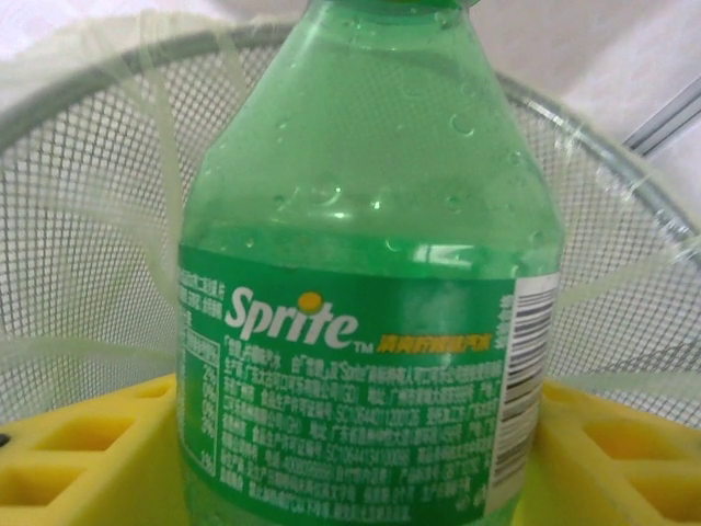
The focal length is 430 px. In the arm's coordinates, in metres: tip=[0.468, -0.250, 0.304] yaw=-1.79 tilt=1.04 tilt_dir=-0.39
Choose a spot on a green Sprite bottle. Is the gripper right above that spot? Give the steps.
Green Sprite bottle: at (371, 275)
Going straight down, the gripper lands at: (353, 394)
Error right in the picture ≈ -0.011 m, after correcting for the viewing angle (in raw pixels, the point is right of the landing spot)
Error up in the picture ≈ 0.005 m
Picture right, in the arm's axes = (cos(yaw), sin(yaw)) = (cos(-1.79), sin(-1.79)) = (-0.217, -0.976)
Picture up, in the arm's axes = (-sin(yaw), cos(yaw)) = (0.976, -0.217)
Move = error right · picture right + error up · picture up = -0.011 · (-0.217, -0.976) + 0.005 · (0.976, -0.217) = (0.007, 0.010) m
Goal = tip + move = (0.468, -0.250) + (0.007, 0.010) = (0.475, -0.240) m
Length of the move = √(0.007² + 0.010²) = 0.012 m
Lined up (within 0.02 m)? 0.012 < 0.02, so yes
